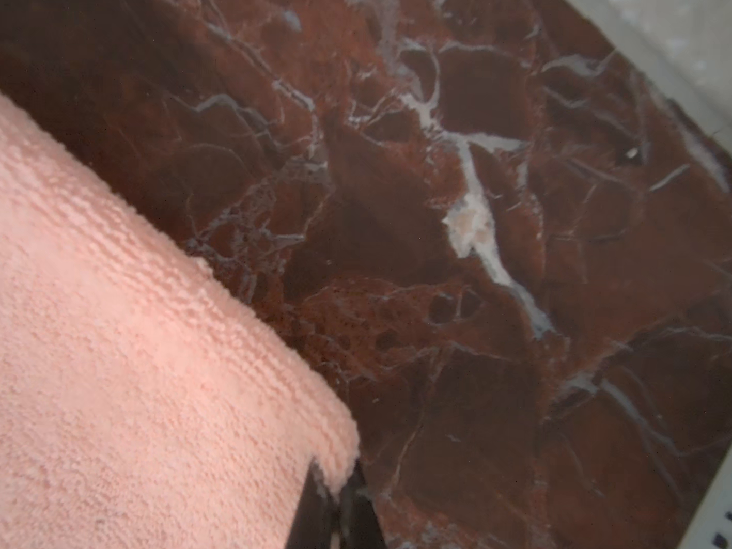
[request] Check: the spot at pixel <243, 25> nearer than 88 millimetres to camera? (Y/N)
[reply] N
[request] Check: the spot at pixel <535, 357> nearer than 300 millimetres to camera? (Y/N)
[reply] Y
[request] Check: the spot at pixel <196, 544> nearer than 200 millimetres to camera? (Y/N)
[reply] Y
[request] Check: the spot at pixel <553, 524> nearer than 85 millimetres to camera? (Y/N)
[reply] N
